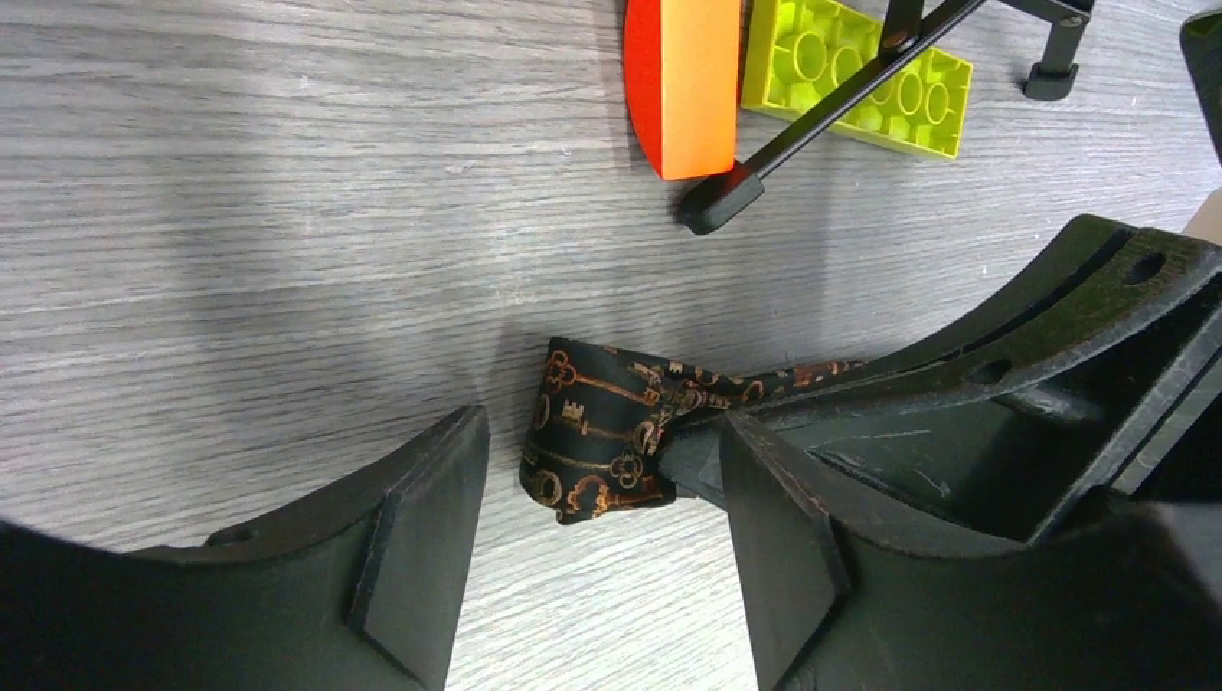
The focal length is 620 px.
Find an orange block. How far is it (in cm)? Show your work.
Pixel: (680, 32)
Opposite edges: (626, 89), (737, 89)
Size in pixels = 737 - 626 = 111 px
Actual size ≈ 2.8 cm
Depth = focal length × actual size / size in pixels = 620 × 2.8 / 111 = 15.6 cm
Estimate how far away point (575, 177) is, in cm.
15.4
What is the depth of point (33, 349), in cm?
10.5
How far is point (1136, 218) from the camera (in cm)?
34.7
